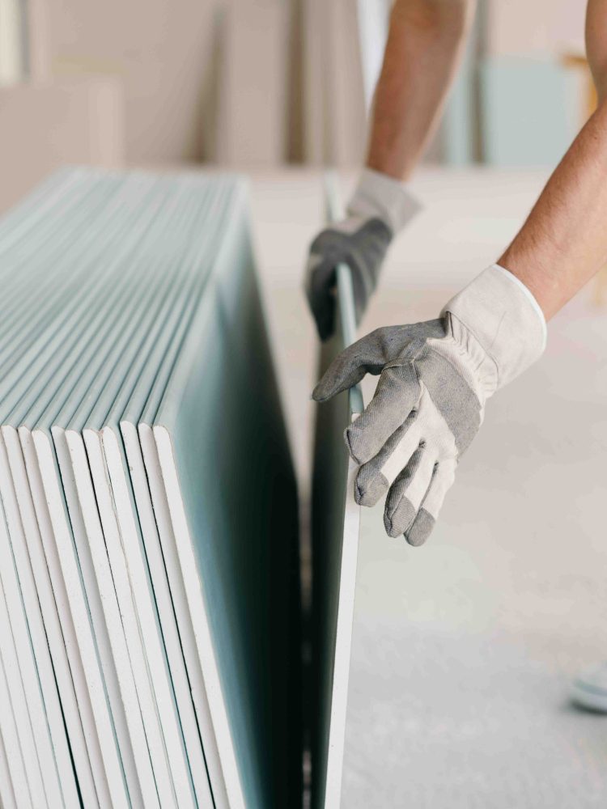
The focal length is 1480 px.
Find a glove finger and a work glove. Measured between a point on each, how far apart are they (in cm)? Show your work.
Glove finger: at (384, 412), depth: about 121.8 cm
Work glove: at (431, 396), depth: about 126.1 cm
Gap across the image: about 4.5 cm
Depth gap = 126.1 - 121.8 = 4.3 cm
Straight-line distance = sqrt(gap across the image^2 + depth gap^2) = sqrt(4.5^2 + 4.3^2) = 6.2 cm
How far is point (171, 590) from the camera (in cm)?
124.2
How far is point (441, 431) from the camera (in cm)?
127.6
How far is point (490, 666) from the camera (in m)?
1.84
